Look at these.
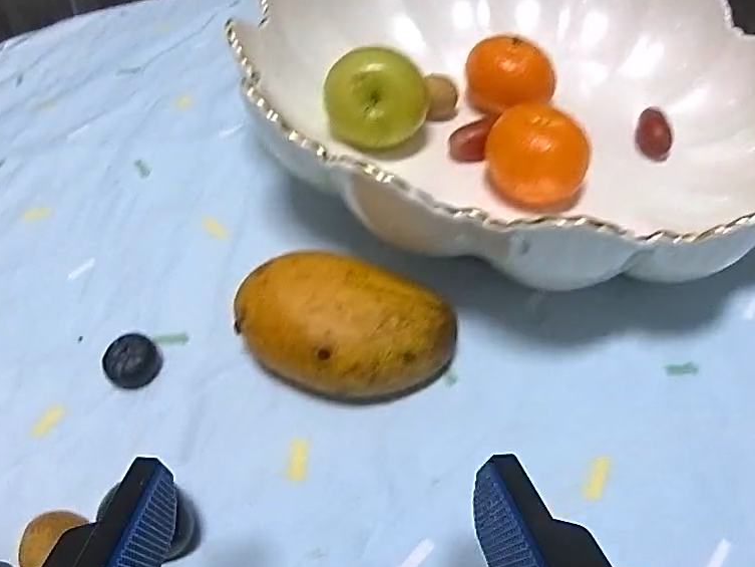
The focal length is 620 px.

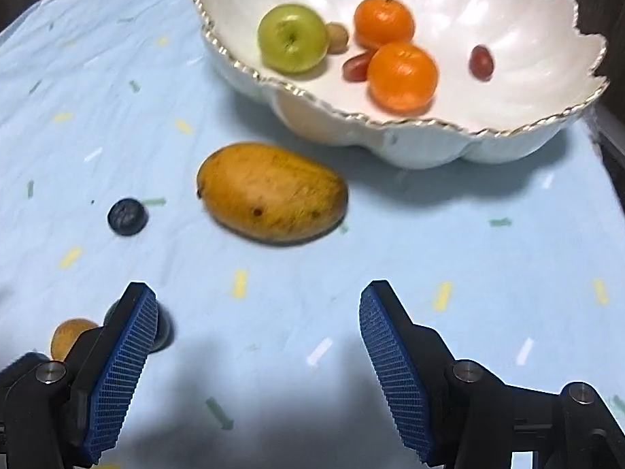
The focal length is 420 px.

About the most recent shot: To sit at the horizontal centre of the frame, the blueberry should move right.
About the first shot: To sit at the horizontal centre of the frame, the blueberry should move right.
